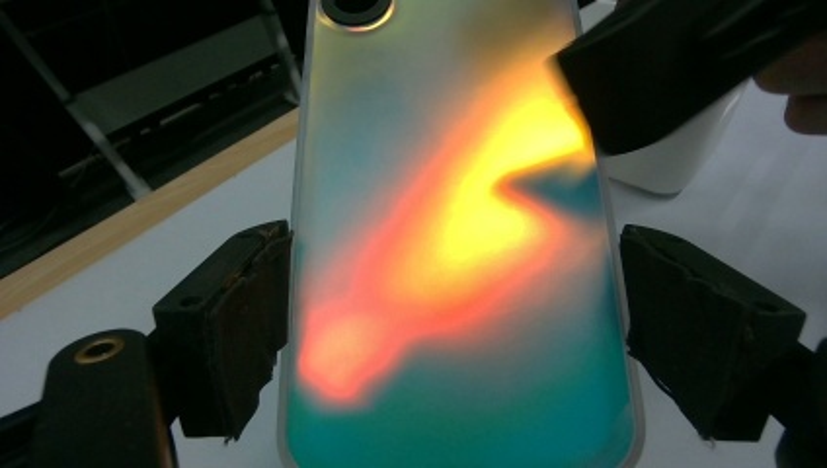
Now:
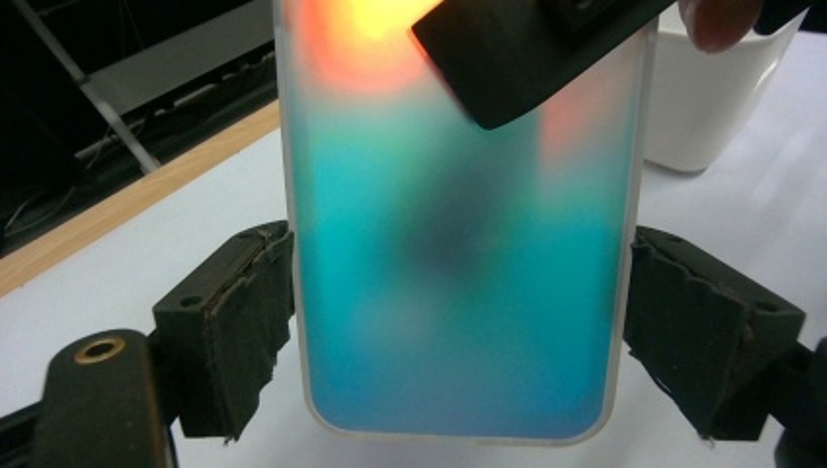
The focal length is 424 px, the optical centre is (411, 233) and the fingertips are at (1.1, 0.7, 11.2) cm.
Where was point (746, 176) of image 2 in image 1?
[718, 197]
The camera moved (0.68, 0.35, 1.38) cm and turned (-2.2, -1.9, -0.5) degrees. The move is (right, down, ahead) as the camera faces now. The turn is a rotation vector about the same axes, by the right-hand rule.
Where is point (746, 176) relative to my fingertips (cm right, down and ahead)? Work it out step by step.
Match in image 1: (718, 197)
Lens distortion: small
Corrected for the turn = (718, 197) rotated by (2.2, 1.9, 0.5) degrees = (742, 182)
Parallax in y = 182 - 176 = 6 px, too small to triangulate
Depth ≈ 27.3 cm
Right of the camera ≈ 21.8 cm
Down from the camera ≈ -3.7 cm
Offset = (right, down, depth) - fingertips = (21.8, -3.7, 27.3) - (1.1, 0.7, 11.2) = (20.7, -4.4, 16.1) cm
Would closing now pinch that exact spot? no
